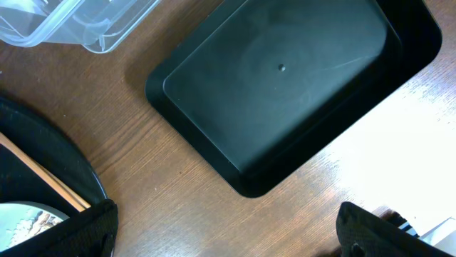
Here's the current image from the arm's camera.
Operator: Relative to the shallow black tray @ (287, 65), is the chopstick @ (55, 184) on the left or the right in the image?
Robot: left
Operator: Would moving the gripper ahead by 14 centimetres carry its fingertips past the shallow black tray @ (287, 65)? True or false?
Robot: false
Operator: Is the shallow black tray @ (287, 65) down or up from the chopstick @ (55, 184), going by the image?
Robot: up
